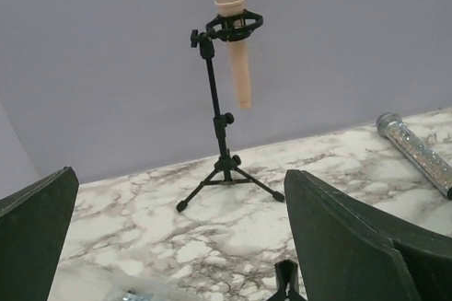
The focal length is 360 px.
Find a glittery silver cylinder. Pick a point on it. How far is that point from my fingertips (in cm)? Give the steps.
Where the fingertips would meet: pixel (183, 179), depth ≈ 14.9 cm
Glittery silver cylinder: pixel (446, 179), depth ≈ 58.2 cm
Forward = object depth − fingertip depth = 58.2 − 14.9 = 43.3 cm
Right of the fingertips ≈ 41.1 cm
Down from the fingertips ≈ 5.6 cm
Total distance = √(forward² + right² + down²) = √(43.3² + 41.1² + 5.6²) = 60.0 cm
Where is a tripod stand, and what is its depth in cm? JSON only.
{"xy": [227, 164], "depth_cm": 67.4}
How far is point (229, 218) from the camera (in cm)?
64.3
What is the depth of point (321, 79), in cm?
75.2
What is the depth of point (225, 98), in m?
0.75
